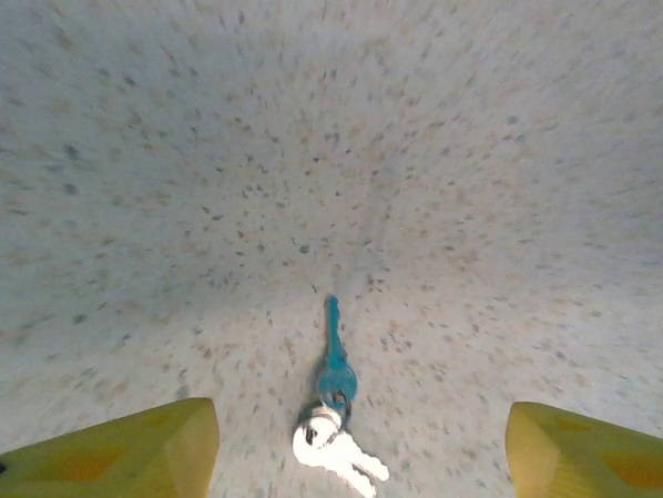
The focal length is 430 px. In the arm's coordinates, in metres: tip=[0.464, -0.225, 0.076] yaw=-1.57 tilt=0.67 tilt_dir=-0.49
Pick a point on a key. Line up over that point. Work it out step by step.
Key: pixel (324, 444)
Where the gripper would land: (298, 380)
Error right in the image ≈ 0.009 m
Error up in the image ≈ -0.023 m
Image right, in the arm's axes = (cos(yaw), sin(yaw)) = (cos(-1.57), sin(-1.57)) = (0.001, -1.000)
Image up, in the arm's axes = (-sin(yaw), cos(yaw)) = (1.000, 0.001)
Move = error right · image right + error up · image up = 0.009 · (0.001, -1.000) + (-0.023) · (1.000, 0.001) = (-0.023, -0.009) m
Goal = tip + move = (0.464, -0.225) + (-0.023, -0.009) = (0.441, -0.234) m
Length of the move = √((-0.023)² + (-0.009)²) = 0.025 m
Lined up before moving (within 0.02 m)? 0.025 ≥ 0.02, so no
